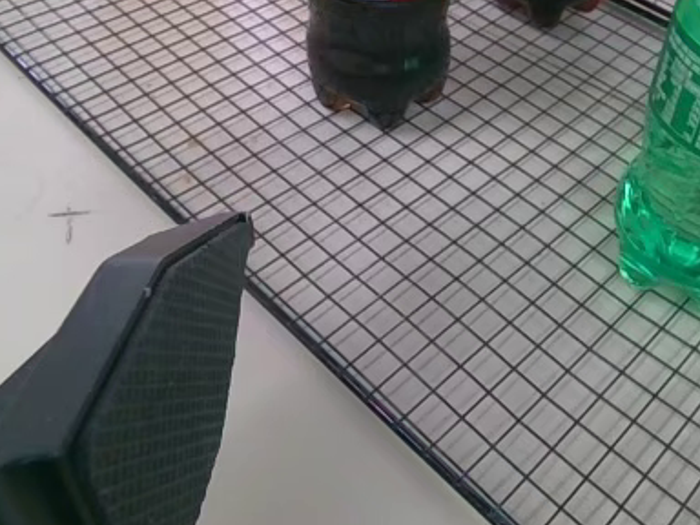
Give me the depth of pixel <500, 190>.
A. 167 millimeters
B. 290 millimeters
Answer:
B
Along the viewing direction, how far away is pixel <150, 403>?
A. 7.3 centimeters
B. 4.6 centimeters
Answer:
A
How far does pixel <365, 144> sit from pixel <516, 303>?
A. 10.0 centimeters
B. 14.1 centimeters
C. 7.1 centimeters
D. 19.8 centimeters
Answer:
A
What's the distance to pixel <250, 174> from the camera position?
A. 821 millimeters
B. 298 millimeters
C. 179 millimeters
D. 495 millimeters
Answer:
B
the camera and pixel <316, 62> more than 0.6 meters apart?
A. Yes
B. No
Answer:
B
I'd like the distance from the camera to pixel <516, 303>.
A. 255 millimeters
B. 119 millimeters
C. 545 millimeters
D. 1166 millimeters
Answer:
A
